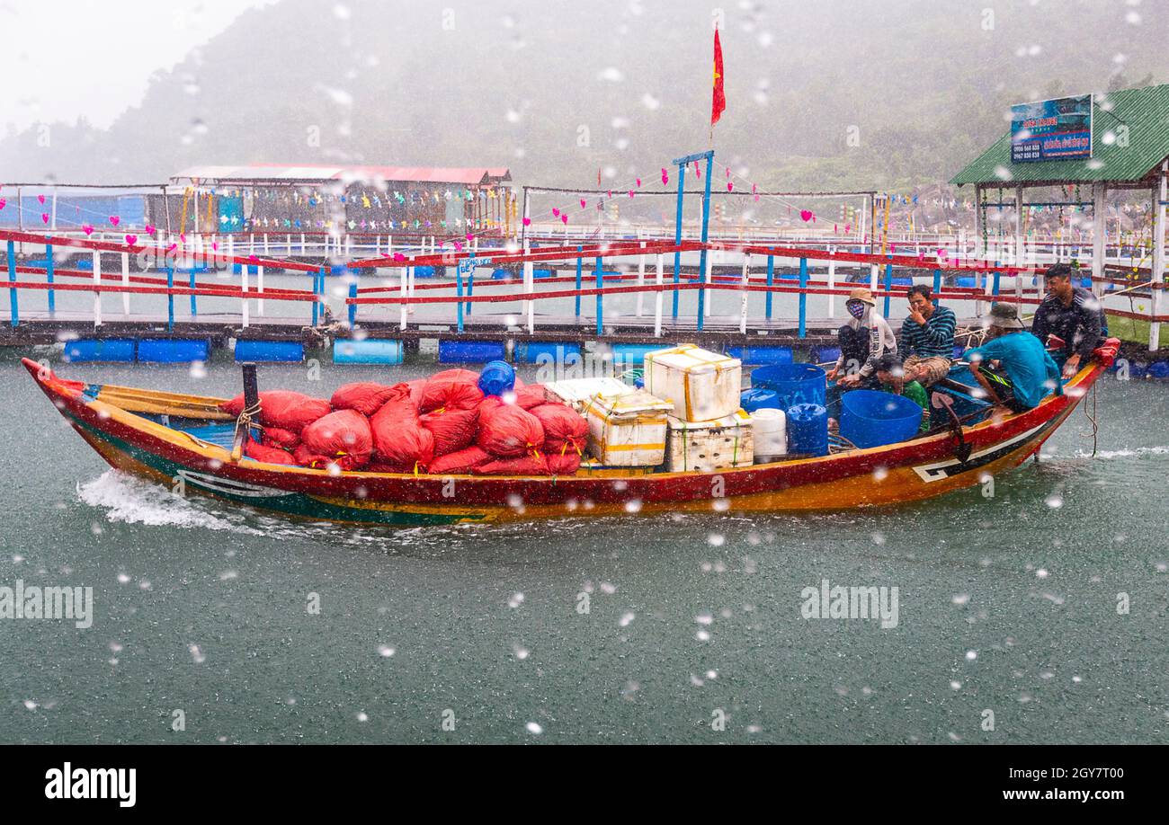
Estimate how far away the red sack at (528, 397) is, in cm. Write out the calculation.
Edges: (514, 398), (548, 398)
Actual size ≈ 31.7 cm
Size in the image = 548 - 514 = 34 px
Focal length ≈ 1080 px
Distance from the camera = focal length × actual size / size in the image = 1080 × 31.7 / 34 = 1006.9 cm
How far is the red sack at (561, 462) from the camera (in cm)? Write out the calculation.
Edges: (546, 464), (581, 463)
Actual size ≈ 31.8 cm
Size in the image = √((581 - 546)² + (464 - 463)²) = 35 px
Distance from the camera = focal length × actual size / size in the image = 1080 × 31.8 / 35 = 981.3 cm
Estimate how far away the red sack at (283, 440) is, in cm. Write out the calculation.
Edges: (261, 432), (300, 443)
Actual size ≈ 38.4 cm
Size in the image = √((300 - 261)² + (443 - 432)²) = 41 px
Distance from the camera = focal length × actual size / size in the image = 1080 × 38.4 / 41 = 1011.5 cm
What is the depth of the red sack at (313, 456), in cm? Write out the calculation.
Edges: (294, 450), (326, 467)
Actual size ≈ 32.9 cm
Size in the image = √((326 - 294)² + (467 - 450)²) = 36 px
Distance from the camera = focal length × actual size / size in the image = 1080 × 32.9 / 36 = 987.0 cm
